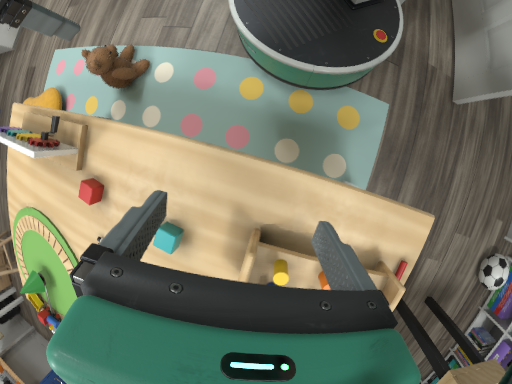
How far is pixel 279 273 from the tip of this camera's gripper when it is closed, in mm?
172

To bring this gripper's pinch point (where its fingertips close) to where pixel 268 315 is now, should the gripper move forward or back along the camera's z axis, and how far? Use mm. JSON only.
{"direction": "back", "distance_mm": 100}

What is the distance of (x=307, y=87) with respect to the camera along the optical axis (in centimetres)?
73.8

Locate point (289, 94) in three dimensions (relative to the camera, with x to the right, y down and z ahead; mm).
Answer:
(130, -378, 832)

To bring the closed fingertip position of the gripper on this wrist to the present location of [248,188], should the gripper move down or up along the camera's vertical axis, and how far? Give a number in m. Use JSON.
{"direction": "up", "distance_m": 0.025}

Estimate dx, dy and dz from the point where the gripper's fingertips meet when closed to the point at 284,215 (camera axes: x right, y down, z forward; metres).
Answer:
(0.058, 0.021, 0.226)

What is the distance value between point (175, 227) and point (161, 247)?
4.6 centimetres

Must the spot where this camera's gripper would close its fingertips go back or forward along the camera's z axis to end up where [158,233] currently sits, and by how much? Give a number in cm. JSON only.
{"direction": "forward", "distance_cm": 21.0}

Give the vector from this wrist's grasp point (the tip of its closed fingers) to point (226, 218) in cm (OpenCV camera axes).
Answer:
(-4.2, 2.7, 23.6)

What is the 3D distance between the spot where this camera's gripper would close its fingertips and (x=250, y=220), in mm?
234

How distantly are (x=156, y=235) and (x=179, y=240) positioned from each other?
4.5 centimetres

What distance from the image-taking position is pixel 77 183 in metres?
0.418

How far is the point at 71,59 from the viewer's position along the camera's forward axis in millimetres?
864

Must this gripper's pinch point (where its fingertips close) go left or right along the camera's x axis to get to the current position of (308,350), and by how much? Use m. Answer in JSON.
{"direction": "right", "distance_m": 0.024}

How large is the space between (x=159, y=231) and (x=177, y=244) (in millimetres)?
44

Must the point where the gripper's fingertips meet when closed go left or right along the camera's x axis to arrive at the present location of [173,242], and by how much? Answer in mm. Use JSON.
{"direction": "left", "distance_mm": 133}

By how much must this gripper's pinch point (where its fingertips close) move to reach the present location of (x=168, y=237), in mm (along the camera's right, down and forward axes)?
(-142, 59, 210)

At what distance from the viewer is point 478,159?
0.783 metres

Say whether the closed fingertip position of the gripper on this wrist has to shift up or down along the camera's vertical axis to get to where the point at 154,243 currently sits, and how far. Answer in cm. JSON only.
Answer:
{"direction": "down", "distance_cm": 7.3}

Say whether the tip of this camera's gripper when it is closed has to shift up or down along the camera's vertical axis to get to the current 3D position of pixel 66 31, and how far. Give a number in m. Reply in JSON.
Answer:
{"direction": "up", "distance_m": 0.184}
